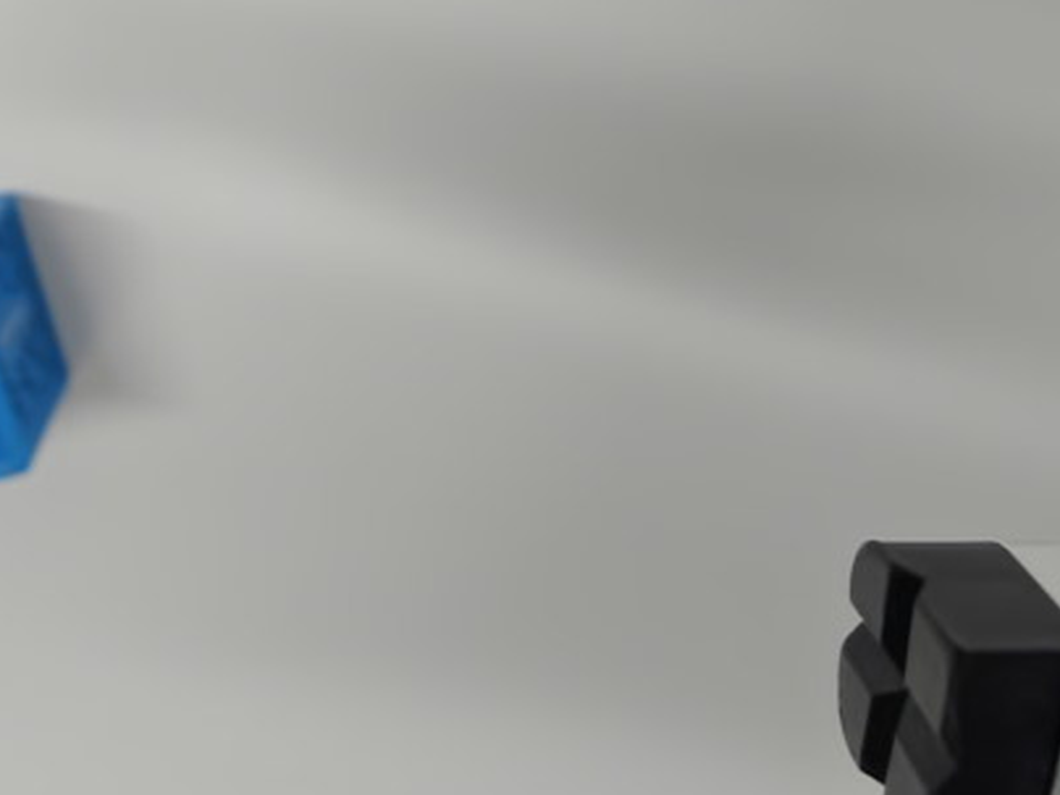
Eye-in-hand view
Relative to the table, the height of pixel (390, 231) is 0.000 m.
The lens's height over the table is 0.322 m.
